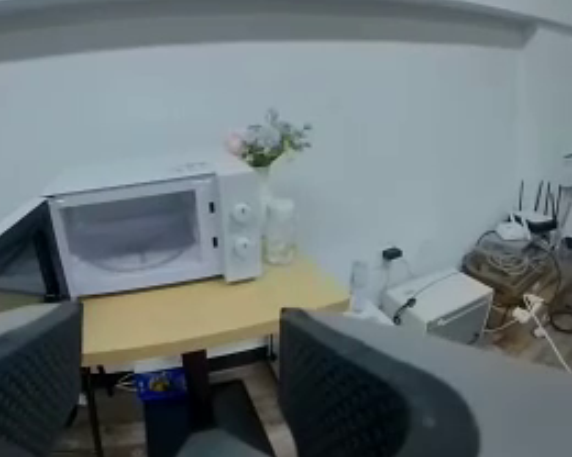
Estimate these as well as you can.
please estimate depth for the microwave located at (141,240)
Approximately 81.0 cm.
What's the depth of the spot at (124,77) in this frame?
Depth: 86.3 cm.
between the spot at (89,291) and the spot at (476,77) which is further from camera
The spot at (476,77) is the more distant one.
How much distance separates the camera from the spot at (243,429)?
It's about 112.2 cm away.
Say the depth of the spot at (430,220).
Roughly 161.3 cm.
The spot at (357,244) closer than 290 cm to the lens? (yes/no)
Yes
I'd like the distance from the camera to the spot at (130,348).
Close to 53.7 cm.
